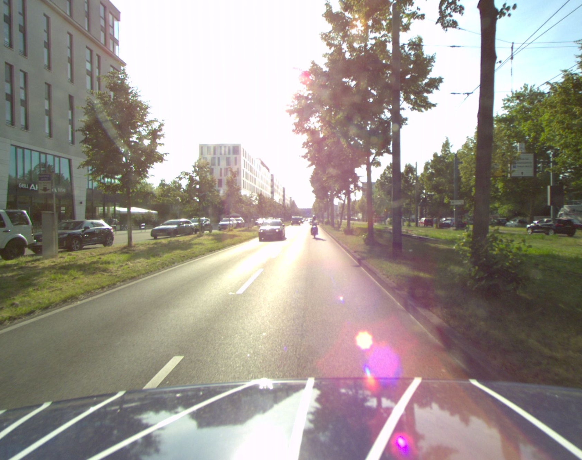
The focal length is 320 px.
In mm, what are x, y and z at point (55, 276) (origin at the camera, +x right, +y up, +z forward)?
(-6509, -1274, 9333)

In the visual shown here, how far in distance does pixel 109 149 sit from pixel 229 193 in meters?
20.5

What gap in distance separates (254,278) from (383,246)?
8170 mm

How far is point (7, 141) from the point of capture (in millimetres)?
24091

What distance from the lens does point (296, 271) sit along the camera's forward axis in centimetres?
987

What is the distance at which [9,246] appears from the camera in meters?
12.0

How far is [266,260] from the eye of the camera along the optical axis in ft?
41.7

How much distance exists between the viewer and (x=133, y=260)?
12387mm

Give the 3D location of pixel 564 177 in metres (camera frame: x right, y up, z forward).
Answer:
(33.54, 6.36, 36.12)

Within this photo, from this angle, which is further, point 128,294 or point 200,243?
point 200,243

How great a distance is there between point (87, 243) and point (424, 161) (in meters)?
31.8

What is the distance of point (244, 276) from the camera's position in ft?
30.6

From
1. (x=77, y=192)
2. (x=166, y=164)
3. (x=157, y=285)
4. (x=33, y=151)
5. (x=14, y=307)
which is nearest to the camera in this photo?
(x=14, y=307)

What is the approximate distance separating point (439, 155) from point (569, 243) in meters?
19.5

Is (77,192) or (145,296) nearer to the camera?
(145,296)

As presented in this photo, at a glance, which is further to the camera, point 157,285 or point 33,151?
point 33,151

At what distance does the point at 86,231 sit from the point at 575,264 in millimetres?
19776

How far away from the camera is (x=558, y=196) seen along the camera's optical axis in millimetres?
28133

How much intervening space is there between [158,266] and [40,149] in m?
23.7

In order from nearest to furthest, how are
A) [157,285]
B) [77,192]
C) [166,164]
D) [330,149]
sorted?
[157,285] → [166,164] → [330,149] → [77,192]

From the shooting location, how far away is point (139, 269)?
1031cm

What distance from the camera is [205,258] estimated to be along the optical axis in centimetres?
1391

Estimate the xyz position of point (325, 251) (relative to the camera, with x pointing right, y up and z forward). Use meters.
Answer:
(1.72, -1.00, 14.93)
